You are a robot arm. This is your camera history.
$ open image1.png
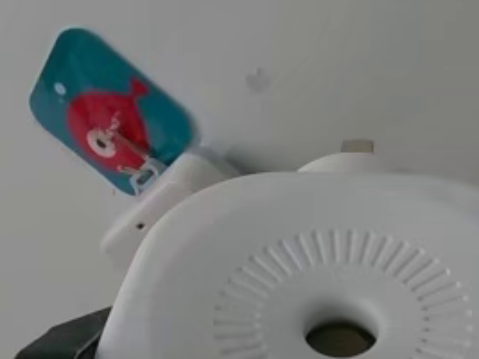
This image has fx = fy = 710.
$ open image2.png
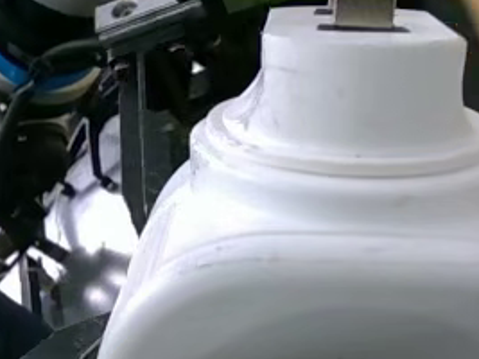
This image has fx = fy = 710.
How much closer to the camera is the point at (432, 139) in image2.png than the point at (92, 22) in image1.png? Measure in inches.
10.3 inches.

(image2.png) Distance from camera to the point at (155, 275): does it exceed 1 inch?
Yes.

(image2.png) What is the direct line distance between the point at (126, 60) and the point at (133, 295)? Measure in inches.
Approx. 4.3 inches.

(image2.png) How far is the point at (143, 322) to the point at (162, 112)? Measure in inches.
Approx. 4.4 inches.

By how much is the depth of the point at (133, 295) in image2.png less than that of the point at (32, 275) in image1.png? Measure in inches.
16.7 inches.

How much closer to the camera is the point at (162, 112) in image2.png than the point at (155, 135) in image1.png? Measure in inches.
7.2 inches.

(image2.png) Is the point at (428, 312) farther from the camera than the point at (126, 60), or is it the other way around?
The point at (126, 60).

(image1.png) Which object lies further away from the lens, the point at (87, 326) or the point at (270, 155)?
The point at (270, 155).

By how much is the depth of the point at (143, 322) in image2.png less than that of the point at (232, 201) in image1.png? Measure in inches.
1.1 inches.

